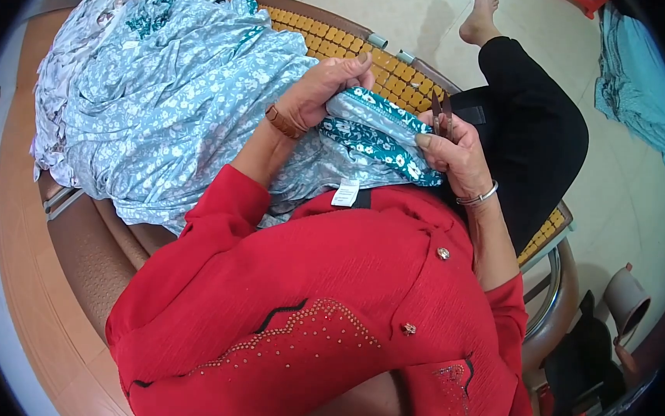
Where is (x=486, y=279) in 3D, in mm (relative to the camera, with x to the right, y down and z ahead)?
(203, 93, 254)

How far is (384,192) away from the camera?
0.287 meters

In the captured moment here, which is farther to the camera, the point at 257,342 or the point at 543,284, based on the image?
the point at 543,284

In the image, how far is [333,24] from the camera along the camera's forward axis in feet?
1.184

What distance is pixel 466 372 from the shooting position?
125 mm

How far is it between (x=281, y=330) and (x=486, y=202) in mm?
247

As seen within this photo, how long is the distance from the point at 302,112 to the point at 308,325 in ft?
0.689

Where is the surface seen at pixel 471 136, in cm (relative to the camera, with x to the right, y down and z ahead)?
(15.0, -7.7, 21.7)

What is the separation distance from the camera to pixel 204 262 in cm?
14.7

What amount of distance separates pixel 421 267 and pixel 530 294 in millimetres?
555

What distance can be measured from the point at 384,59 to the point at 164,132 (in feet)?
1.267

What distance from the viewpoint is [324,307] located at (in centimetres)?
12.7

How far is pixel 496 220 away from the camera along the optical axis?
0.773 ft

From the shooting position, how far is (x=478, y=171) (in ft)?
0.706

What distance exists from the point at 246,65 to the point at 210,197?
18.5 centimetres

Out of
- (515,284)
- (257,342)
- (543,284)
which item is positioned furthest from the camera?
(543,284)

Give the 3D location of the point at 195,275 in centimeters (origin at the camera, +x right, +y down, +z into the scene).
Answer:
(-9.3, 4.5, 13.7)

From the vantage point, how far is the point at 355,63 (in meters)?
0.210

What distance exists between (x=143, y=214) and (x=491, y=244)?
0.493m

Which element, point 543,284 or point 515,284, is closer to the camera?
point 515,284

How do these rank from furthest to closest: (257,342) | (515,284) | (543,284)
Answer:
(543,284), (515,284), (257,342)

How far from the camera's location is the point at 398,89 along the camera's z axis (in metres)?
0.379
